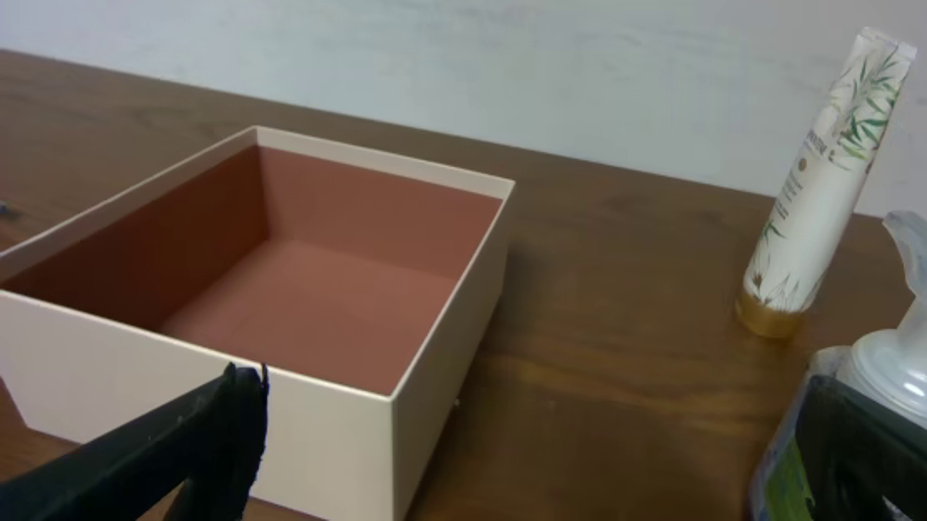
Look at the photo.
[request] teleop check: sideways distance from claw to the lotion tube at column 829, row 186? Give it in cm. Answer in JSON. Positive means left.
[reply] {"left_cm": -17.7}
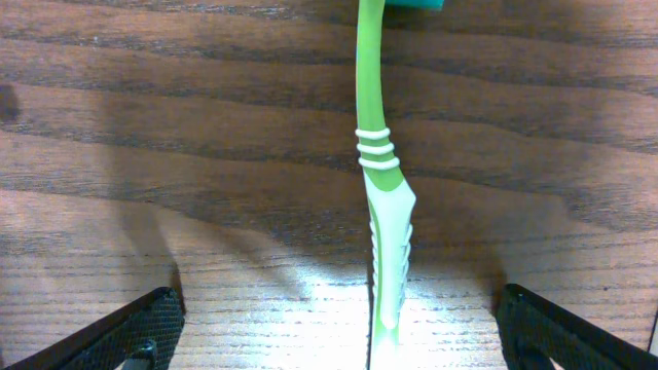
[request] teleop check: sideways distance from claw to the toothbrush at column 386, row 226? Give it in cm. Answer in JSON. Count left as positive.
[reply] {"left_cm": -1.5}
